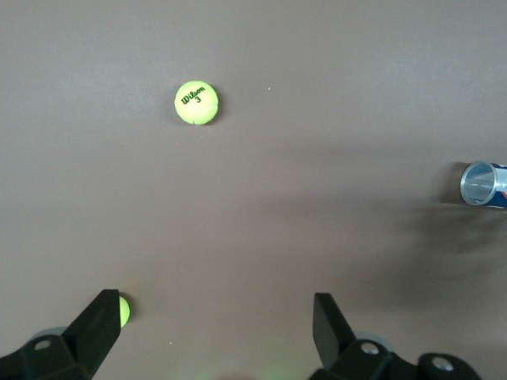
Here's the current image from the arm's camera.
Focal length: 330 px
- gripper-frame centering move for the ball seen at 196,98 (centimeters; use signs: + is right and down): (-5.3, -16.6)
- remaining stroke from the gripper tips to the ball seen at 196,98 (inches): 13.8
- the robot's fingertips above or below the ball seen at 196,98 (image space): below
